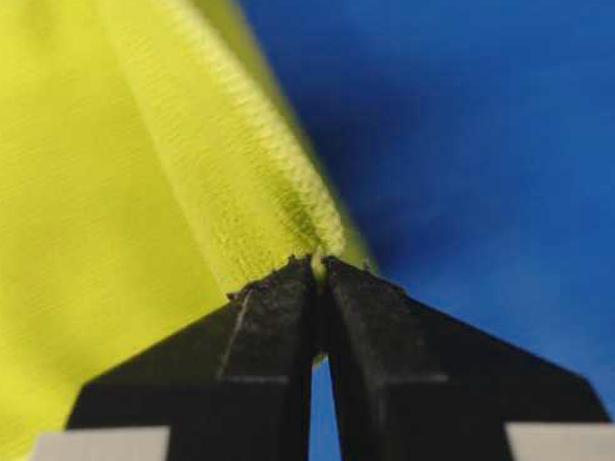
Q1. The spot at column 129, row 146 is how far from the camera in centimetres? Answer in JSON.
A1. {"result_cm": 25.7}

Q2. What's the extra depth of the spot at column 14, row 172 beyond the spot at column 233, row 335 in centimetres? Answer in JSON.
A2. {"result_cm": 14.9}

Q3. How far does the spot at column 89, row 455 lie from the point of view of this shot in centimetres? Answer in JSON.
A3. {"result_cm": 7.7}

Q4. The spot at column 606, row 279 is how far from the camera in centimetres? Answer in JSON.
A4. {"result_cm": 26.5}

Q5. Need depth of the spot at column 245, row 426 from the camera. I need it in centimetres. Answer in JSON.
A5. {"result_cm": 7.9}

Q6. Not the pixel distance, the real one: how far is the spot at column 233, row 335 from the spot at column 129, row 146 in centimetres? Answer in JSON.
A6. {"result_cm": 16.4}

